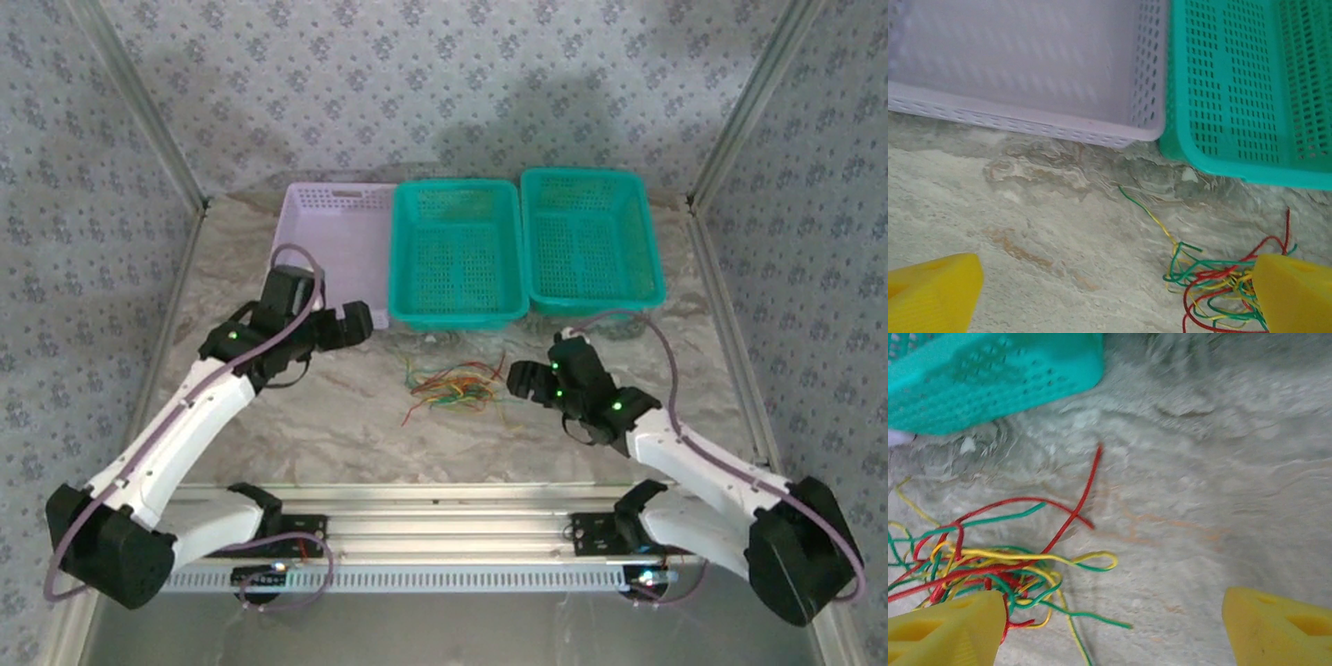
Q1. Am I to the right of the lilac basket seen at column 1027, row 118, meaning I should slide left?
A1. yes

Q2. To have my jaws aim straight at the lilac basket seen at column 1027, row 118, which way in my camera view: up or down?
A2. up

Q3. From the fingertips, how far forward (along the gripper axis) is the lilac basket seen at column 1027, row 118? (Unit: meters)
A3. ~0.129 m

